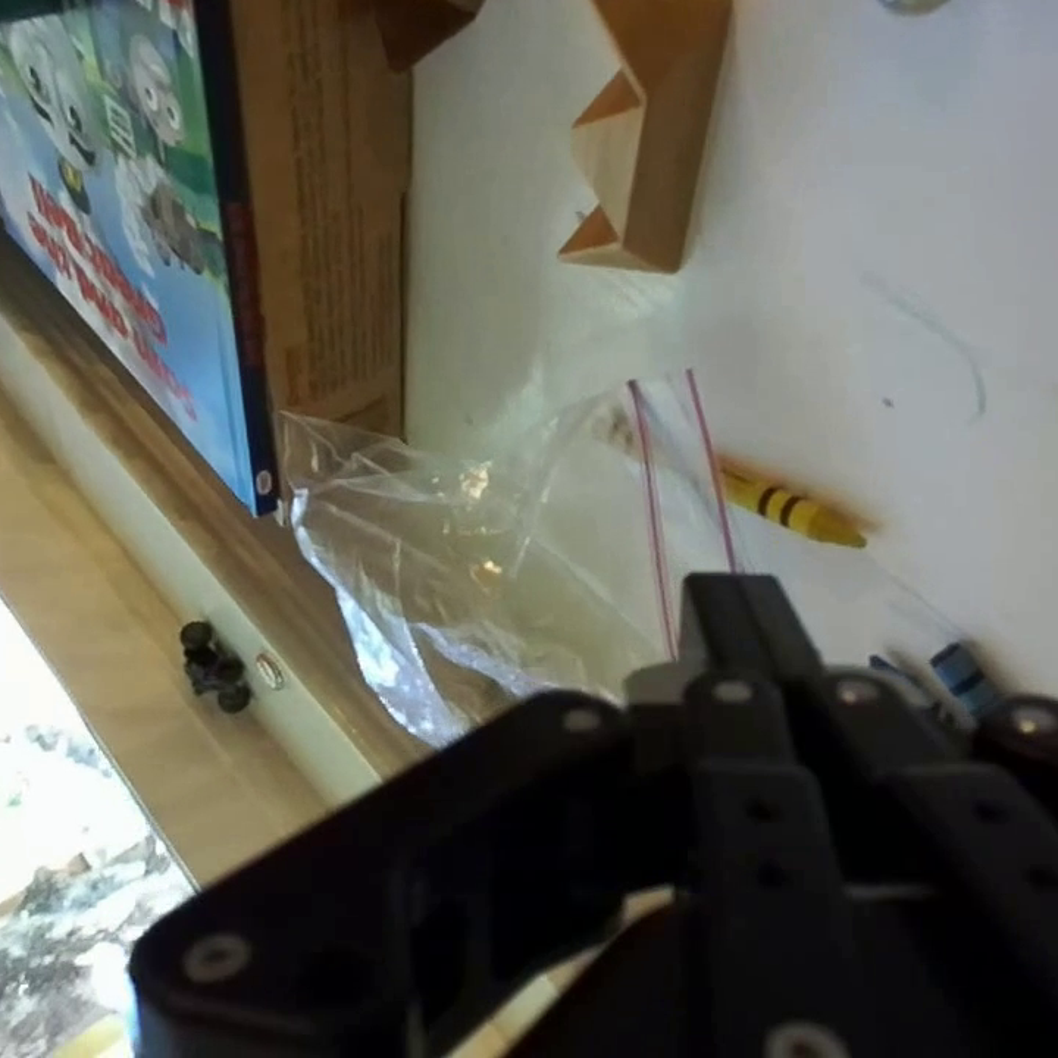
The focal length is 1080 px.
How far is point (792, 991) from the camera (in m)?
0.074
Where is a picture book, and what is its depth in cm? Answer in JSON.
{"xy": [127, 221], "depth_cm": 34.3}
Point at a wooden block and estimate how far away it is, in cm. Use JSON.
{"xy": [663, 163], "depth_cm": 22.6}
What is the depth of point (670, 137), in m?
0.222
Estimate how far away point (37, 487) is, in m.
0.552
